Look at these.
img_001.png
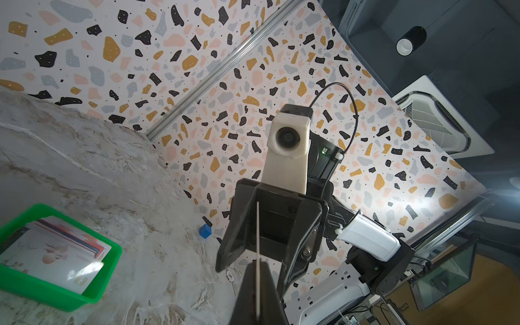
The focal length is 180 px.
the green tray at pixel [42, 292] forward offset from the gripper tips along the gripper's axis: 7.4 centimetres.
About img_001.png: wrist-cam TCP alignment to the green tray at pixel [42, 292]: Left: 25.3 centimetres, down: 12.9 centimetres.
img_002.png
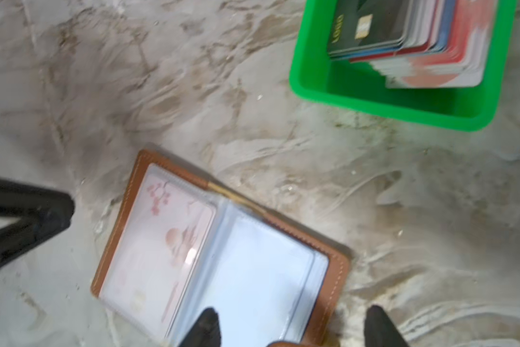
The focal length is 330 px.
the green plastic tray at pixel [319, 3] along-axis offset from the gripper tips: 12.2 centimetres.
